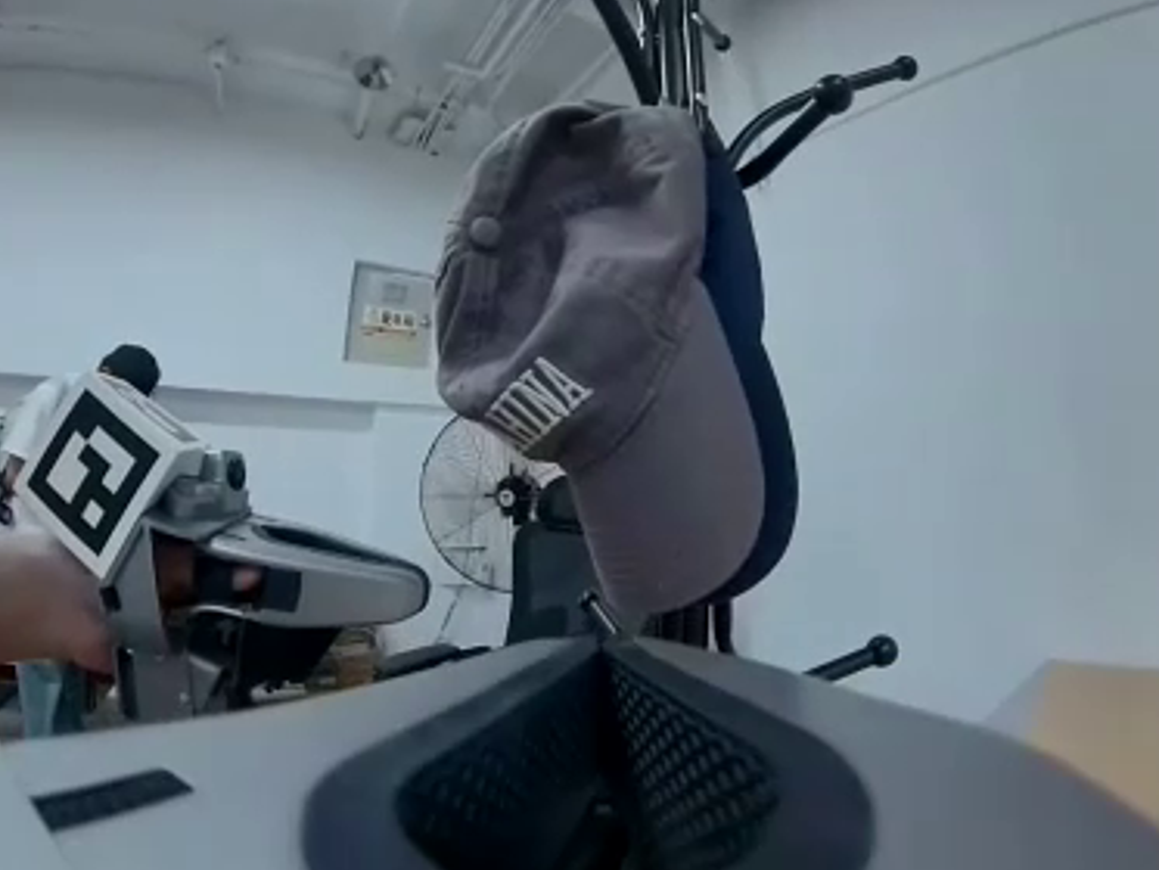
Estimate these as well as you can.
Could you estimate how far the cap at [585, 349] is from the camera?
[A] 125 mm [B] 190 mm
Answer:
B
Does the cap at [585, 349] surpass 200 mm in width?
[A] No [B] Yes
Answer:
A
